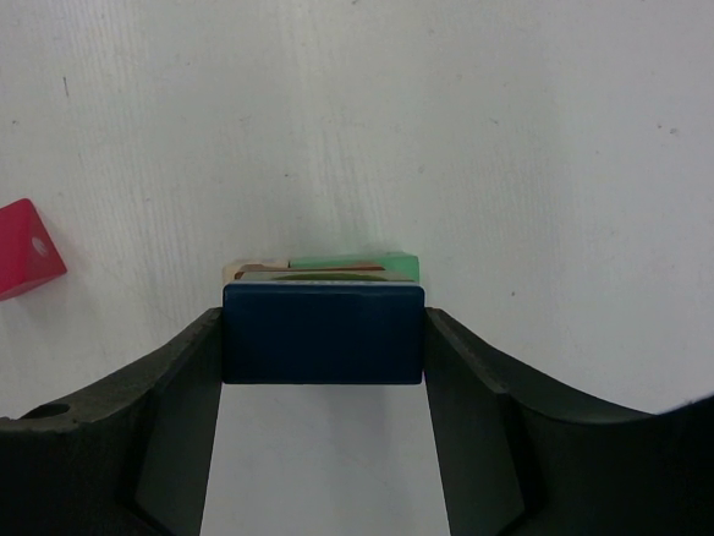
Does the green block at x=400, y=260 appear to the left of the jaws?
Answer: No.
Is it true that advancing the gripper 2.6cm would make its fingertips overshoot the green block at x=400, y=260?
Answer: No.
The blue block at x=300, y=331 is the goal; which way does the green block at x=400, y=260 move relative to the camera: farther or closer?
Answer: Closer.
